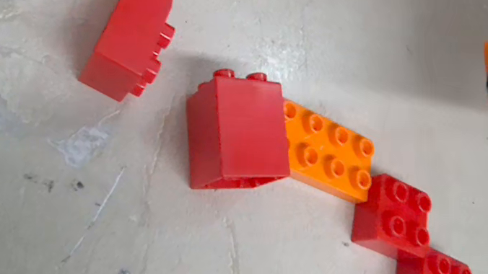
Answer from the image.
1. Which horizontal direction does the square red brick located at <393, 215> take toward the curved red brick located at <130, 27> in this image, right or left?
left
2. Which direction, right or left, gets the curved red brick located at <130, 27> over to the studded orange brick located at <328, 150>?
right
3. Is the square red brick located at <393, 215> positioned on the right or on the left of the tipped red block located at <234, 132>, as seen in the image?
right
